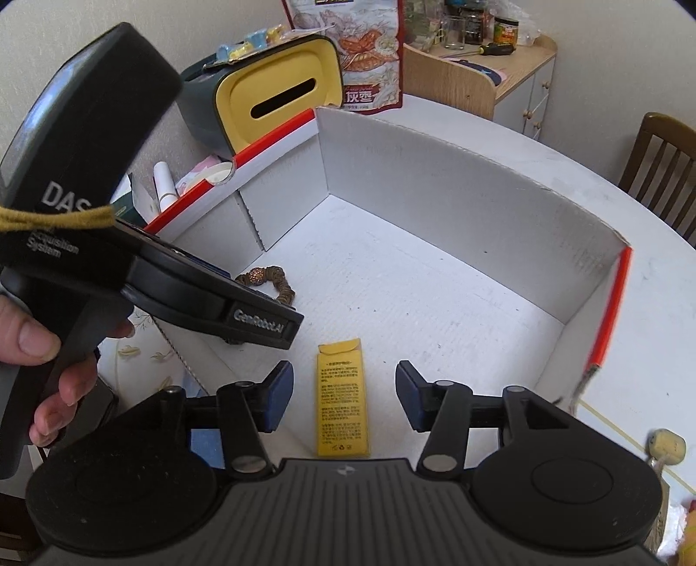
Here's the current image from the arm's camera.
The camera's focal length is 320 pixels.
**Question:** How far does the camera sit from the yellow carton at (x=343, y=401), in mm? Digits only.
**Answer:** 200

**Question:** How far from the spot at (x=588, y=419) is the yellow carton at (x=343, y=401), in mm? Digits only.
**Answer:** 200

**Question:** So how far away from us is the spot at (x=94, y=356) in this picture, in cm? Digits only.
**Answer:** 12.0

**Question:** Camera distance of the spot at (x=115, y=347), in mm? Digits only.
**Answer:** 282

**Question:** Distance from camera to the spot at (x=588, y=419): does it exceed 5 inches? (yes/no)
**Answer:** Yes.

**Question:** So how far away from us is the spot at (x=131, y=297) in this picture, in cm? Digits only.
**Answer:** 8.9

